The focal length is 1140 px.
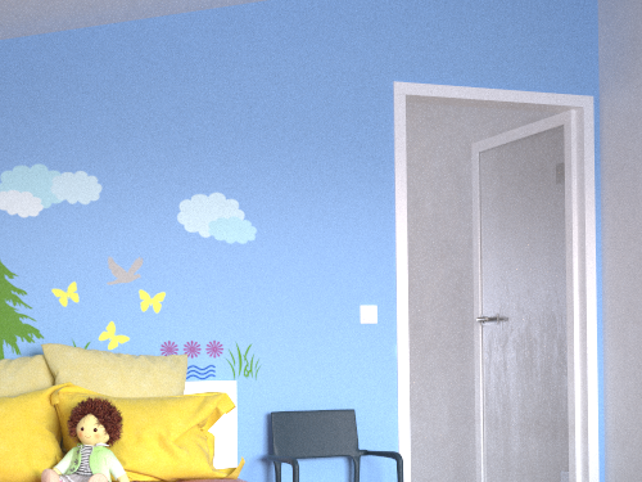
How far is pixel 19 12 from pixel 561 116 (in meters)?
2.64

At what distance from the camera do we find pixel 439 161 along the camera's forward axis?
7.21 metres

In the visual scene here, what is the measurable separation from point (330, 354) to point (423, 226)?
8.56 feet

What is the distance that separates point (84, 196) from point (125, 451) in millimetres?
1230

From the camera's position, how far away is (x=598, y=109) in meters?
5.53

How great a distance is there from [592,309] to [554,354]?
1.10ft

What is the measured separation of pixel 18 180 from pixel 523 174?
2619 millimetres

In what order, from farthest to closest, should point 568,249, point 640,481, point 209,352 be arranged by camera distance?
point 568,249
point 640,481
point 209,352

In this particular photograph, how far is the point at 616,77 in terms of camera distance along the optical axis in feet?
17.7

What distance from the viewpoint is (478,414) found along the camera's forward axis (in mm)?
6215

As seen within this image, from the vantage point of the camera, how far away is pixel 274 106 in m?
4.99

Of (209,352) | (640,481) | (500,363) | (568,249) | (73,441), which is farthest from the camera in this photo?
(500,363)

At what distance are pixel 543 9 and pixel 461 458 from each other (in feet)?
8.98

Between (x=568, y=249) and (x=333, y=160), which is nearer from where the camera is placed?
(x=333, y=160)

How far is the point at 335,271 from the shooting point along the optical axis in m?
5.00

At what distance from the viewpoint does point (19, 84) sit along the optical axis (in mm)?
4638

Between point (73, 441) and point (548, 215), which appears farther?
point (548, 215)

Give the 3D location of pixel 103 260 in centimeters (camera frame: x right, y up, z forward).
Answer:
(-89, -8, 467)

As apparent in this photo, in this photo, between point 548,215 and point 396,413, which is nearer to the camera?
point 396,413

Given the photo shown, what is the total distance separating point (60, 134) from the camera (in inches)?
184

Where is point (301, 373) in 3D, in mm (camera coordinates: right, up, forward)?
(-86, -574, 4904)

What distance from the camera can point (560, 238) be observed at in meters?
5.60

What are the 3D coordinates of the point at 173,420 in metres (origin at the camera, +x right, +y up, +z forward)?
(-0.52, -0.64, 4.02)
